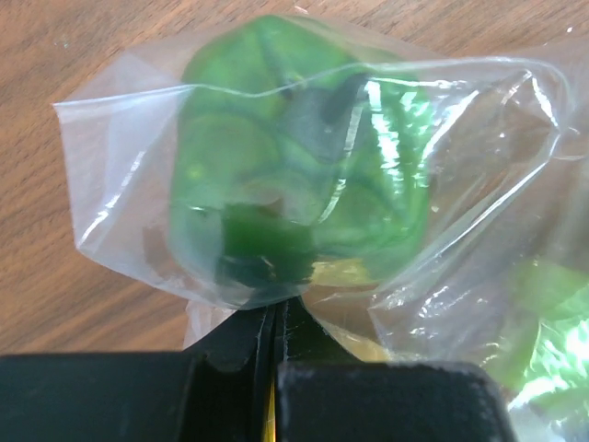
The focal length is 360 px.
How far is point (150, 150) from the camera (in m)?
0.153
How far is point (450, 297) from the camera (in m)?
0.179
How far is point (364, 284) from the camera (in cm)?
17.7
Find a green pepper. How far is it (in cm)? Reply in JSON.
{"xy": [301, 174], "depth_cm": 14.3}
